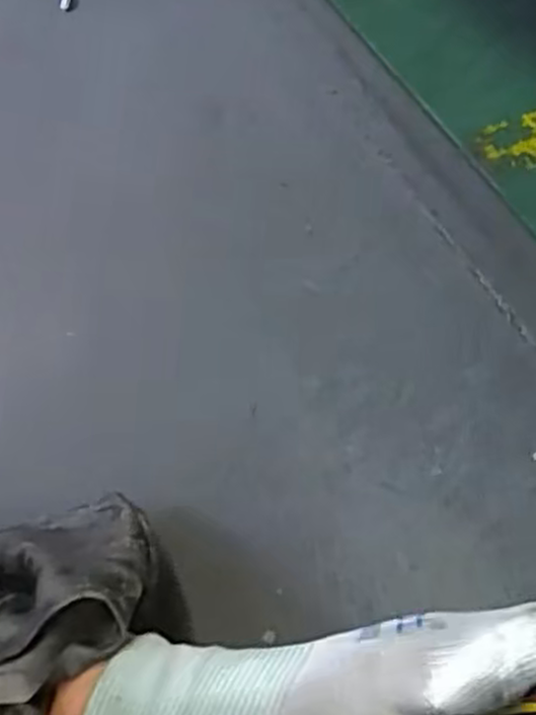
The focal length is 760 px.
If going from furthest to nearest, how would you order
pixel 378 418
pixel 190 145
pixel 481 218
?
pixel 190 145 → pixel 481 218 → pixel 378 418

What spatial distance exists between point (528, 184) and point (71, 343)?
0.266 m

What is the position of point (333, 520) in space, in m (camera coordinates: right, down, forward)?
(0.030, 0.070, 0.342)

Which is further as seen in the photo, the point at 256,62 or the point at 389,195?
the point at 256,62

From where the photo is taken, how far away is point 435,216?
0.407m

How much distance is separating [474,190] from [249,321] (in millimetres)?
147

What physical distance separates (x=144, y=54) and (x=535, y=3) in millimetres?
282

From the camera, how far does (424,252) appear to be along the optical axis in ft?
1.306

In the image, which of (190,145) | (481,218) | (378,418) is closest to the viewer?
(378,418)

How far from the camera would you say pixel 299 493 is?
1.143 ft

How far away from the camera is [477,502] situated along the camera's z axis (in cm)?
33.4

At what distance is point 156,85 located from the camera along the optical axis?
51.7 cm

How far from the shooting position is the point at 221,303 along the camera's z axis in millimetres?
412

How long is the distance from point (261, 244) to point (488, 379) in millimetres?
148

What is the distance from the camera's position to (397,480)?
1.128ft

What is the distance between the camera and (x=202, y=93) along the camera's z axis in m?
0.505

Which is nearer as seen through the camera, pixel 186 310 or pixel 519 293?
pixel 519 293

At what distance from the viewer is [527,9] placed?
1.616 ft

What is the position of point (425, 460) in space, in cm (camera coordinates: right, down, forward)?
(7.1, 4.6, 34.5)

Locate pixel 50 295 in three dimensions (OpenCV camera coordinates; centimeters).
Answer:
(-12.0, -3.6, 43.0)

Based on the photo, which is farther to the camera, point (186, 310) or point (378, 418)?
point (186, 310)

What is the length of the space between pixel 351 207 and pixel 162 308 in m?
0.119

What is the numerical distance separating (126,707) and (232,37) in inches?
16.98
